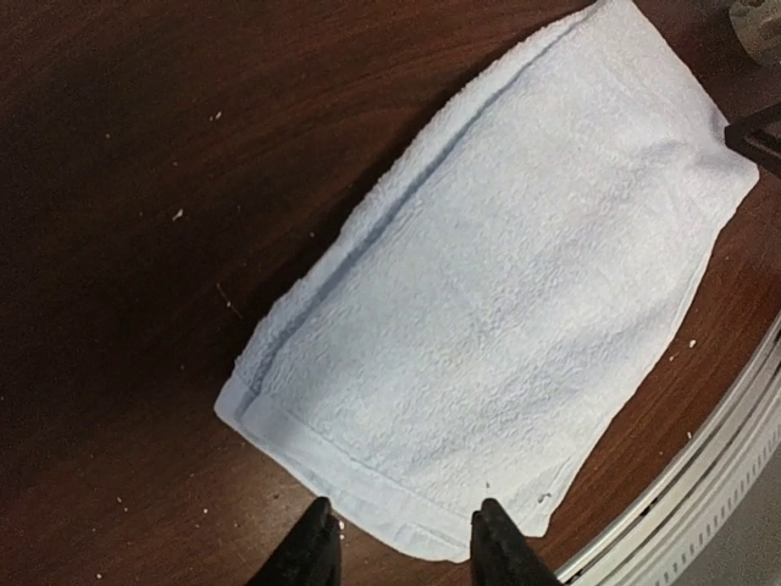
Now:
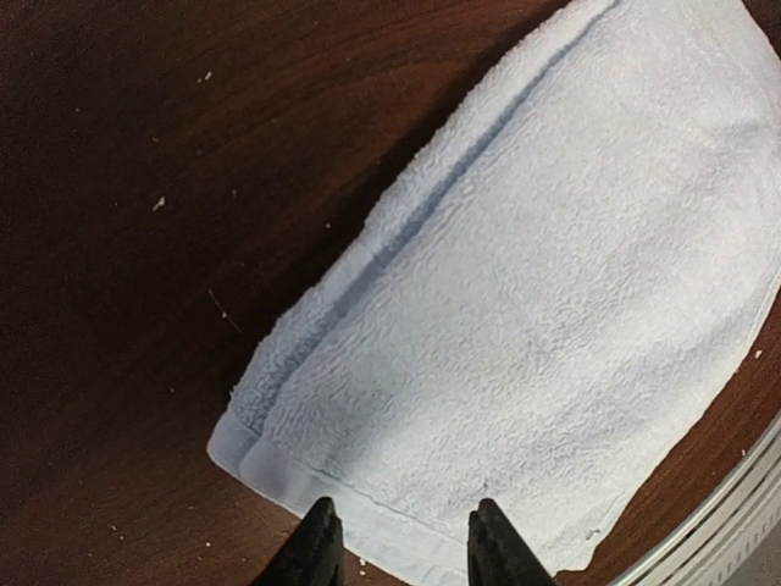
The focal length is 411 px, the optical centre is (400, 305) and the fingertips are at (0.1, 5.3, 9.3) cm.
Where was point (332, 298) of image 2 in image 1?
[316, 285]
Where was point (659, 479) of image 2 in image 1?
[605, 454]
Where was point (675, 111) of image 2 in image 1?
[594, 137]
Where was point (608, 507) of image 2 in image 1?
[556, 472]
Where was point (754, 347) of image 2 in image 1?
[682, 334]
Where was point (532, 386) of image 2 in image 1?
[476, 359]
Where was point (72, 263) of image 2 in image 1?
[100, 262]
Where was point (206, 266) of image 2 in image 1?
[215, 265]
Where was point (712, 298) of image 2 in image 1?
[635, 290]
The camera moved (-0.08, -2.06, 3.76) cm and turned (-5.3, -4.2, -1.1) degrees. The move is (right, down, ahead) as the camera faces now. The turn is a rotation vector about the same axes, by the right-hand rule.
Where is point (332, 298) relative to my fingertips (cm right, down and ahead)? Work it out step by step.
Match in image 1: (316, 285)
Lens distortion: small
Without the rotation = (316, 285) rotated by (5.3, 4.2, 1.1) degrees = (347, 246)
Shift in y = 246 - 298 = -52 px
Pixels from centre = 246 - 305 = -59 px
Depth = (focal length * move down - pixels from centre * move ahead) / shift = (411 * (-2.06) - (-59) * 3.76) / (-52) = (-846.66 - (-221.84)) / (-52) = -624.82 / (-52) = 12.0 cm
Right of the camera = (x - centre x) * depth / focal length = (332 - 400) * 12.0 / 411 = -2.0 cm
Down from the camera = (y - centre y) * depth / focal length = (298 - 305) * 12.0 / 411 = -0.2 cm
Offset = (right, down, depth) - fingertips = (-2.0, -0.2, 12.0) - (0.1, 5.3, 9.3) = (-2.1, -5.5, 2.7) cm
Between the fingers? no
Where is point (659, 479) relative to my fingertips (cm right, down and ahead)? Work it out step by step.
Match in image 1: (605, 454)
Lens distortion: too large to triangulate
Depth ≈ 17.7 cm
Right of the camera ≈ 13.9 cm
Down from the camera ≈ 9.3 cm
Offset = (right, down, depth) - fingertips = (13.9, 9.3, 17.7) - (0.1, 5.3, 9.3) = (13.8, 4.0, 8.4) cm
Between the fingers? no
